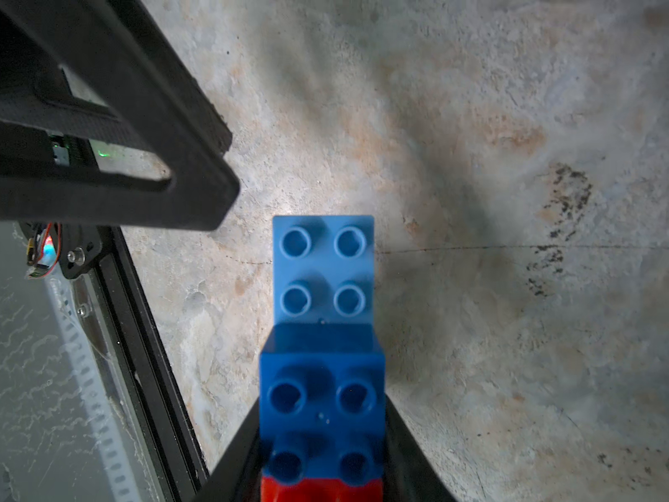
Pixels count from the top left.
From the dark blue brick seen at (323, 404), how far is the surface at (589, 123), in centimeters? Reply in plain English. Roughly 15.6 cm.
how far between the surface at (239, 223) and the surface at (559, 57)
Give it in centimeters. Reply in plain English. Just about 18.9 cm.
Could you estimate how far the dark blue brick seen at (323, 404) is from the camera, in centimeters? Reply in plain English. It's about 7.2 cm away.
